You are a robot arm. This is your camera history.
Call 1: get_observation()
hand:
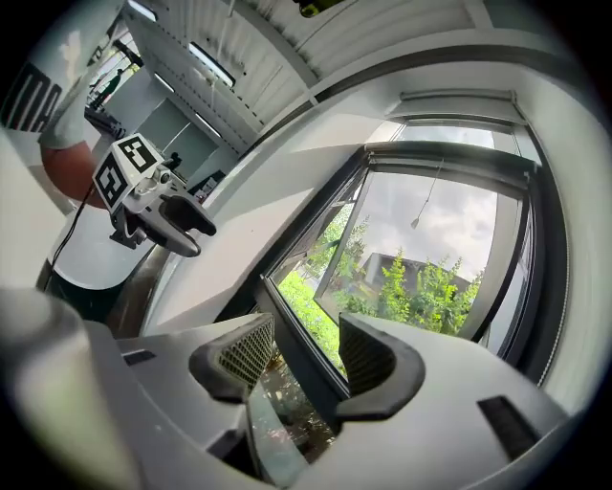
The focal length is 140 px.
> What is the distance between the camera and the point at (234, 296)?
It's 544 millimetres away.
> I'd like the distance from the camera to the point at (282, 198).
Roughly 505 millimetres.
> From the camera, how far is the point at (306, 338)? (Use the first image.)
It's 326 millimetres away.
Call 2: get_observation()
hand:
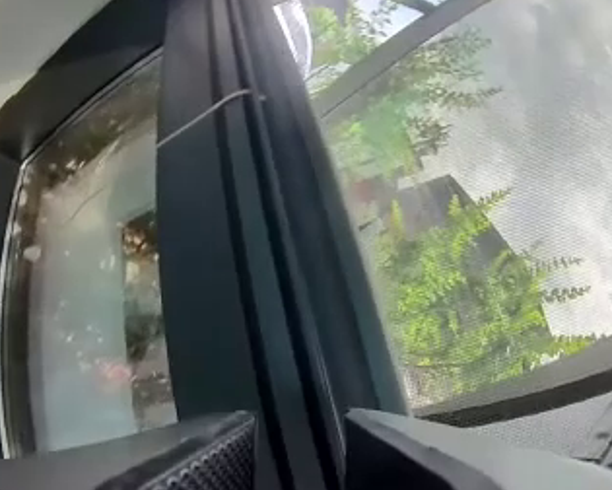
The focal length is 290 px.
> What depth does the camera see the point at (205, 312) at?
I'd say 172 millimetres.
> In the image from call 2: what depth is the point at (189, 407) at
I'd estimate 158 millimetres.
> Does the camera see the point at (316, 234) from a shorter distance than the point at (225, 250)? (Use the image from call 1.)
no
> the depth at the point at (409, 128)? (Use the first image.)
The point at (409, 128) sits about 725 millimetres away.
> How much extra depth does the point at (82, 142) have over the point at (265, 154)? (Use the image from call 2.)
by 340 millimetres
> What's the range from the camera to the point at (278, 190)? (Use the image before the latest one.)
Around 486 millimetres.
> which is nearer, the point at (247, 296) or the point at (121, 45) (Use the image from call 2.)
The point at (247, 296) is nearer the lens.
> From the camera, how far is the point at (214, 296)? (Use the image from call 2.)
About 172 millimetres.
